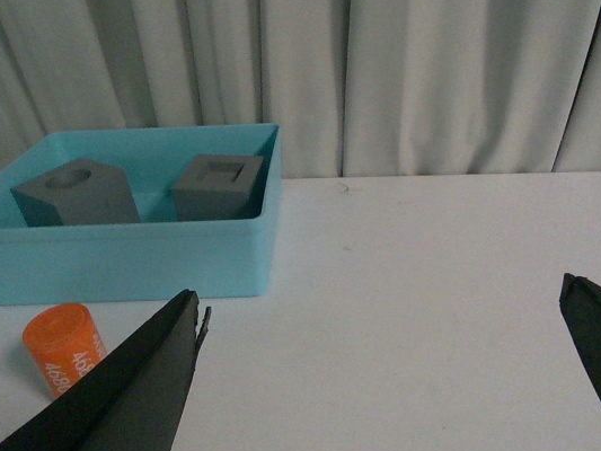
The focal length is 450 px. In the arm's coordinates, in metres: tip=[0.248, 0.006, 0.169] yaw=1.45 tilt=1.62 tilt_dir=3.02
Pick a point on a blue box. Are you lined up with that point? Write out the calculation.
Blue box: at (60, 274)
Where the gripper would land if lowered vertically: below the image
Error right in the image ~ -0.284 m
Error up in the image ~ 0.281 m
Image right, in the arm's axes = (cos(yaw), sin(yaw)) = (cos(1.45), sin(1.45)) = (0.121, 0.993)
Image up, in the arm's axes = (-sin(yaw), cos(yaw)) = (-0.993, 0.121)
Move = error right * image right + error up * image up = -0.284 * (0.121, 0.993) + 0.281 * (-0.993, 0.121) = (-0.313, -0.248) m
Target = tip + move = (0.248, 0.006) + (-0.313, -0.248) = (-0.065, -0.242) m
Length of the move = sqrt((-0.313)**2 + (-0.248)**2) = 0.399 m
Lined up (within 0.02 m)? 0.399 >= 0.02, so no
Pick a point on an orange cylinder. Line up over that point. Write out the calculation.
Orange cylinder: at (62, 339)
Where the gripper would land if lowered vertically: below the image
Error right in the image ~ -0.209 m
Error up in the image ~ 0.162 m
Image right, in the arm's axes = (cos(yaw), sin(yaw)) = (cos(1.45), sin(1.45)) = (0.121, 0.993)
Image up, in the arm's axes = (-sin(yaw), cos(yaw)) = (-0.993, 0.121)
Move = error right * image right + error up * image up = -0.209 * (0.121, 0.993) + 0.162 * (-0.993, 0.121) = (-0.186, -0.188) m
Target = tip + move = (0.248, 0.006) + (-0.186, -0.188) = (0.062, -0.182) m
Length of the move = sqrt((-0.186)**2 + (-0.188)**2) = 0.264 m
Lined up already (within 0.02 m)? 0.264 >= 0.02, so no
